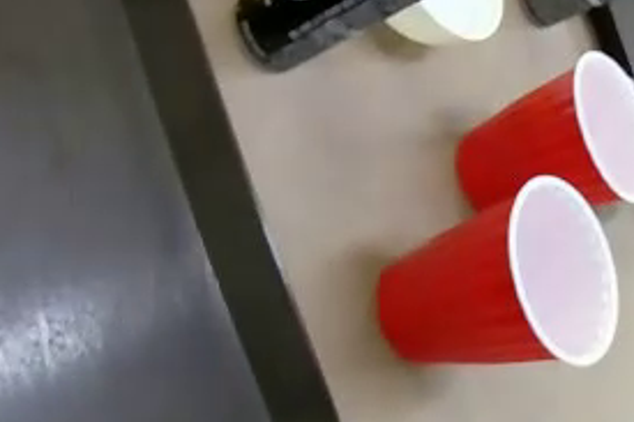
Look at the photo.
which direction does the red cup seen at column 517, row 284 have to move sideways to be centered in the pic? -> left
Is the measured width of the red cup above 4 cm? Reply YES or NO. -> YES
right or left: where does the red cup have to go to get to the tray seen at column 17, row 365? -> left
vertically in the picture, does the red cup go down or up to reach the tray seen at column 17, row 365? -> down
